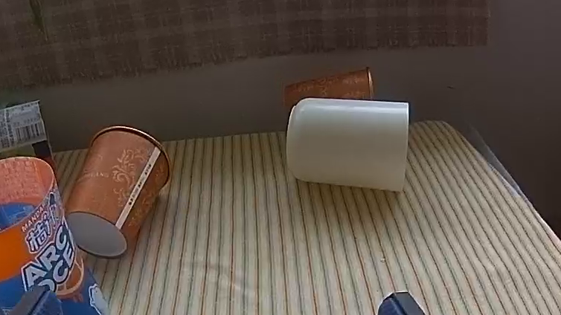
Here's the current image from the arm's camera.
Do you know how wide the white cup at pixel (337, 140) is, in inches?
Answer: About 3.8 inches.
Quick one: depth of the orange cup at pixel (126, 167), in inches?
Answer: About 13.4 inches.
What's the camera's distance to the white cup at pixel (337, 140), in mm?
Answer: About 349 millimeters.
